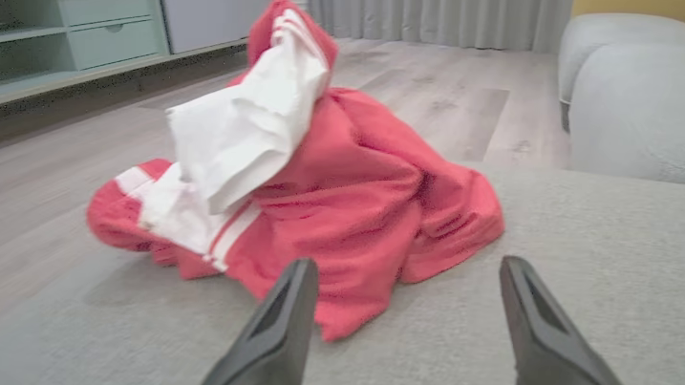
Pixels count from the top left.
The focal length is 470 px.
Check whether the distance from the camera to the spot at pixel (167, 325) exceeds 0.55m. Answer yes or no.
no
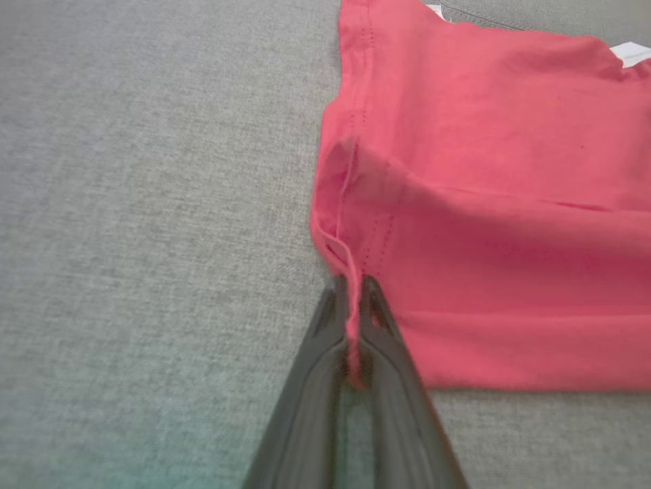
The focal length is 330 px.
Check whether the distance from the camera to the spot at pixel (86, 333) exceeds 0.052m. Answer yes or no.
yes
